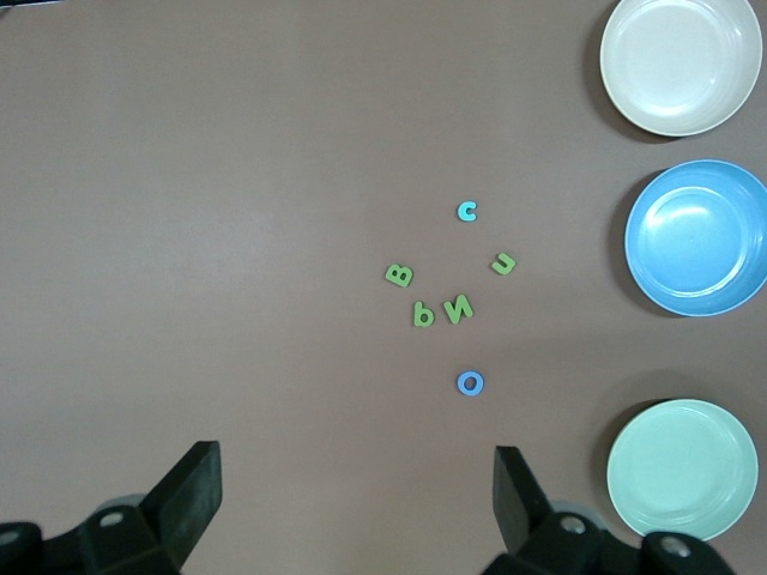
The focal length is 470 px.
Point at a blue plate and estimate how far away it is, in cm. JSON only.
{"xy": [696, 250], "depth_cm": 60.6}
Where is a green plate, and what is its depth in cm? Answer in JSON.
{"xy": [683, 466], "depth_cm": 62.4}
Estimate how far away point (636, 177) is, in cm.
60.5
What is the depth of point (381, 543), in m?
0.64
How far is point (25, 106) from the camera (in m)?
0.60
